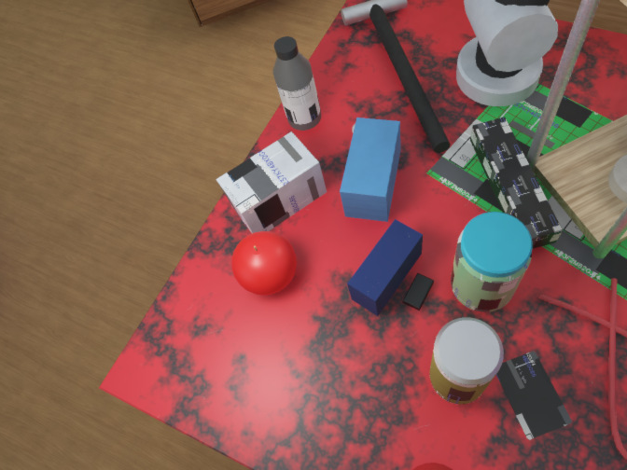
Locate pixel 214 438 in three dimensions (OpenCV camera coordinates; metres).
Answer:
(-0.115, 0.237, 0.611)

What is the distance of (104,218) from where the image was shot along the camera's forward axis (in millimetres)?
1805

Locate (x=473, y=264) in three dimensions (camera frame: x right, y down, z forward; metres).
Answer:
(0.167, 0.031, 0.529)

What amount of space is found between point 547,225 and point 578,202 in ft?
0.223

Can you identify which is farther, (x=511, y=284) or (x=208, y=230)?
(x=208, y=230)

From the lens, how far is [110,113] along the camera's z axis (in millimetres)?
2026

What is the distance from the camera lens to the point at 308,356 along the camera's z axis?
0.636 meters

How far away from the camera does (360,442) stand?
581mm

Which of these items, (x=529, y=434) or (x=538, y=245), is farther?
(x=538, y=245)

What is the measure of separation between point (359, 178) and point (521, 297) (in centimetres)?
25.1

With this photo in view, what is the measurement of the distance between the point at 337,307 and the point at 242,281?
124 millimetres

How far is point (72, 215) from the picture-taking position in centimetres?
183.1

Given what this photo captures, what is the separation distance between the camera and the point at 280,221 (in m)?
0.724

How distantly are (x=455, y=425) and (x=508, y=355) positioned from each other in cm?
10.3

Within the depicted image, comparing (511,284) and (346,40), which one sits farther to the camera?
(346,40)

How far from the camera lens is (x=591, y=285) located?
61.7 cm

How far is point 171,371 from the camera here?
65.7 cm
